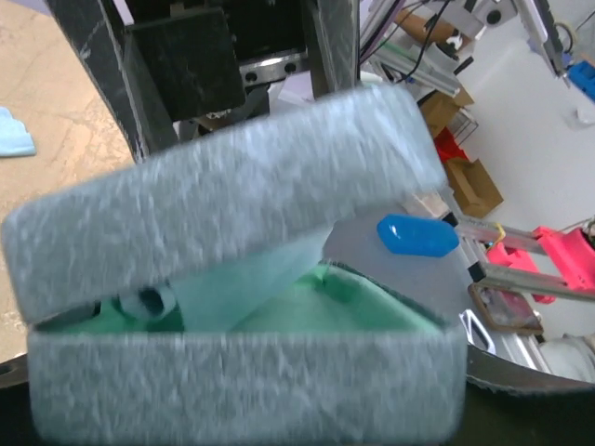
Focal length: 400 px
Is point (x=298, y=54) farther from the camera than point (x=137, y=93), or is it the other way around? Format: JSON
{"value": "point (x=298, y=54)"}

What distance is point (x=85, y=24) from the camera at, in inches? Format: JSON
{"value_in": 5.3}

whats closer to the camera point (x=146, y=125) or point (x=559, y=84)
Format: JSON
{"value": "point (x=146, y=125)"}

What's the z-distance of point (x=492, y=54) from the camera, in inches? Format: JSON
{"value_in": 103.5}

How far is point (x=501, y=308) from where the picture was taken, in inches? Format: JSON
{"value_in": 25.2}

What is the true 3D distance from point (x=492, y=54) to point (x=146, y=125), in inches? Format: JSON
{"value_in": 118.8}

